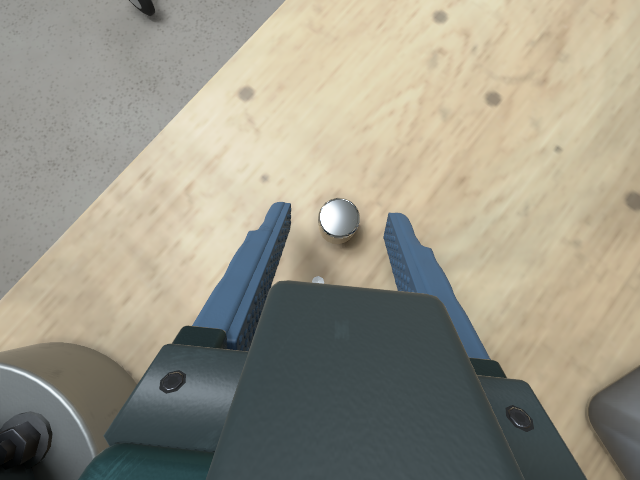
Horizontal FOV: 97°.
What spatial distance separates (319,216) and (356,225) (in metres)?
0.023

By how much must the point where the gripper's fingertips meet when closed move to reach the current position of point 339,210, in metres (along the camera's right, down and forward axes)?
(0.001, -0.006, 0.005)

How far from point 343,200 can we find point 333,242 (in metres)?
0.031

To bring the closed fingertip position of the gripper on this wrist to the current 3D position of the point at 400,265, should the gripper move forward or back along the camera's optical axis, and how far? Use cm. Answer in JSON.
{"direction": "back", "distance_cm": 4.3}

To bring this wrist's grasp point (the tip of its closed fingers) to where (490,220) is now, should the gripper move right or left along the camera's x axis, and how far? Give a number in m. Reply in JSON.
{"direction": "right", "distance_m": 0.110}

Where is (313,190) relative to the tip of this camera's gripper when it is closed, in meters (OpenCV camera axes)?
(-0.015, -0.024, 0.036)

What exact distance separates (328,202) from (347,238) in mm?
26

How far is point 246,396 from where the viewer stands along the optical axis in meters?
0.032

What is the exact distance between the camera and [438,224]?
7.86 inches

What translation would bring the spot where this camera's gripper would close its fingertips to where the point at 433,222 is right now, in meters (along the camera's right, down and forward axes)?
(0.069, -0.001, 0.032)

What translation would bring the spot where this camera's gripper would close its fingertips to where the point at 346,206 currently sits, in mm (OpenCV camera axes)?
(5, -9, 5)

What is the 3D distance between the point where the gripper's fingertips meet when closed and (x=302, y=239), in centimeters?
4.0

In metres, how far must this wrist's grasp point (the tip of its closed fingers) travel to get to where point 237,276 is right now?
0.082

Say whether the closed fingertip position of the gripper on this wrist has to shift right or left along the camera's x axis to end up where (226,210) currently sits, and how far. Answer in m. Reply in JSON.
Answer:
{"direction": "left", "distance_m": 0.078}

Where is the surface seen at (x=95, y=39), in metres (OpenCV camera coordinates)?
(-0.985, -0.880, 1.242)

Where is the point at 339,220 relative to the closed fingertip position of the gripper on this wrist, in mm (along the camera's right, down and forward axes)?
(1, 0, 4)

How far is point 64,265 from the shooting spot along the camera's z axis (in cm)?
19.7

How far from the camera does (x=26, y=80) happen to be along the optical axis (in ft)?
3.990

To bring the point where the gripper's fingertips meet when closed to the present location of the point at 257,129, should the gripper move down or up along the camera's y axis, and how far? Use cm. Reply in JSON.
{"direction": "up", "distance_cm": 7.1}

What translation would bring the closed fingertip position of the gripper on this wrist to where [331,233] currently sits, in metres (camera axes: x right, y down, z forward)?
(-0.004, 0.008, 0.003)
